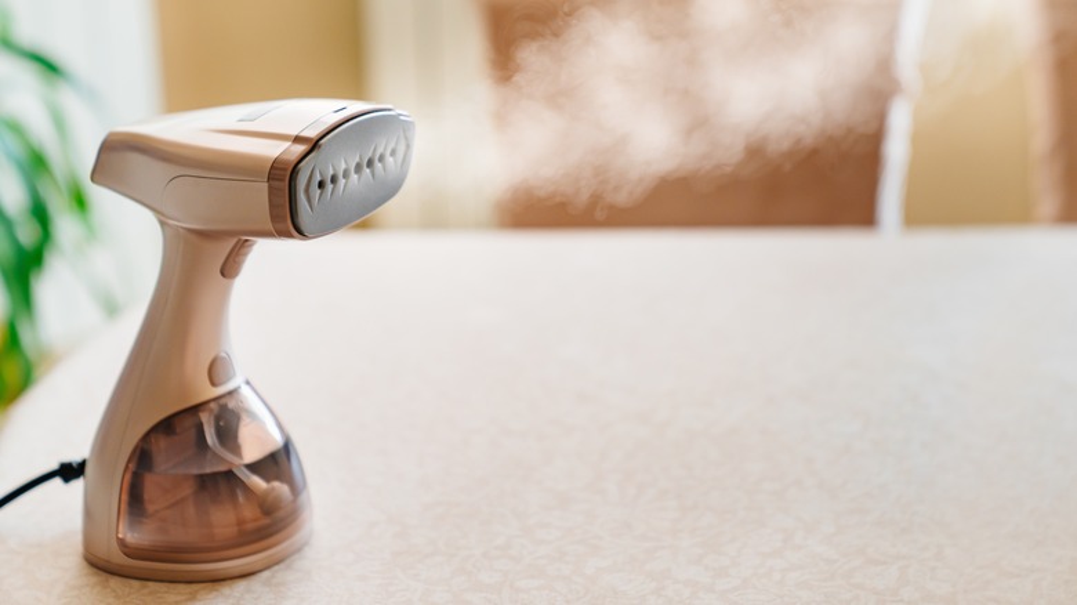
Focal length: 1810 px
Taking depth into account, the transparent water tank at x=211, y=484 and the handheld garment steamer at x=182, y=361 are 6.9 cm apart.
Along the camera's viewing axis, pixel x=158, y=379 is 98.5 cm out.
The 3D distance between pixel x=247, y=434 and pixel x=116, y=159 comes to 16.6 cm.
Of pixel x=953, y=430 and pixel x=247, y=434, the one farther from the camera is pixel x=953, y=430.
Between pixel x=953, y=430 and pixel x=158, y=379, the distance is 57.0 cm.
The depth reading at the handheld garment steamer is 98.7 cm.
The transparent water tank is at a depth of 97.9 cm.
